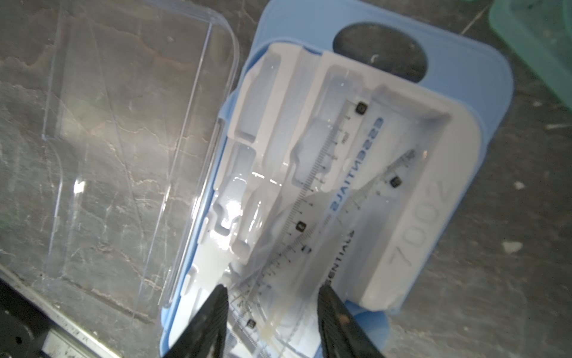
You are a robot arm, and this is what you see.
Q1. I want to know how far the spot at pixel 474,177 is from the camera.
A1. 94 mm

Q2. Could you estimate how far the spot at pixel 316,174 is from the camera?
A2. 83 mm

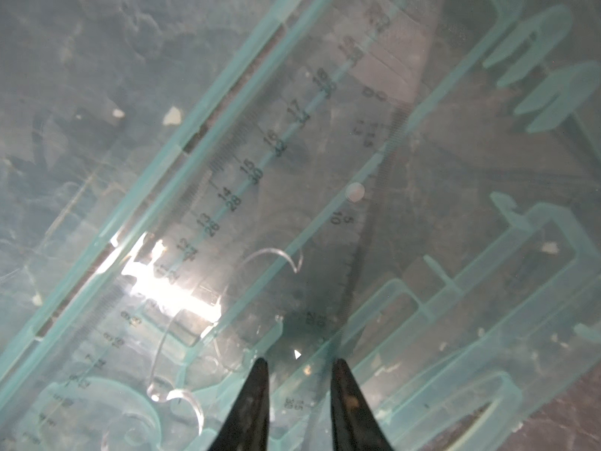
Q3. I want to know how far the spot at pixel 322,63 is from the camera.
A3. 74 mm

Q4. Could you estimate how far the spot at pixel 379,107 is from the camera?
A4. 77 mm

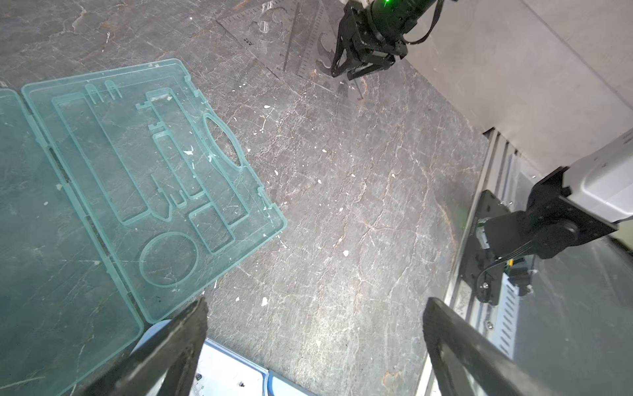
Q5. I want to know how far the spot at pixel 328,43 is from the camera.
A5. 439 mm

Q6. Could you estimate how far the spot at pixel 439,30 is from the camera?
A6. 512 mm

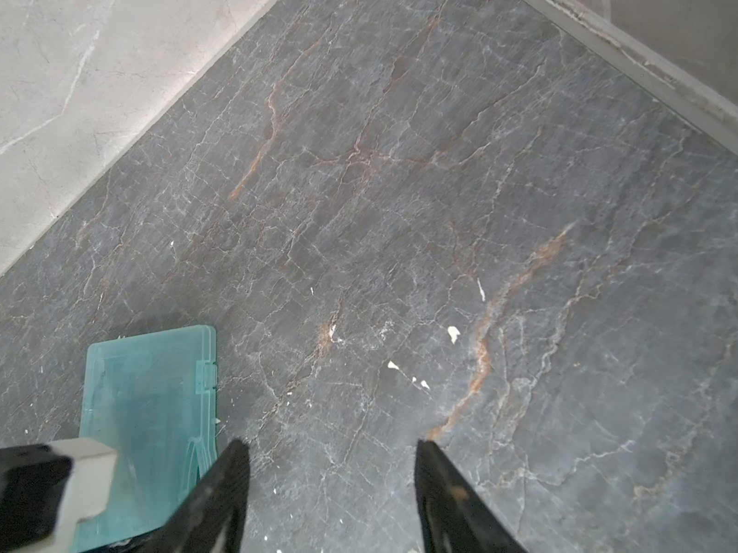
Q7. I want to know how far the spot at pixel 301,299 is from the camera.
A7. 261 mm

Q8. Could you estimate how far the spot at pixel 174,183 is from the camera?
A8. 331 mm

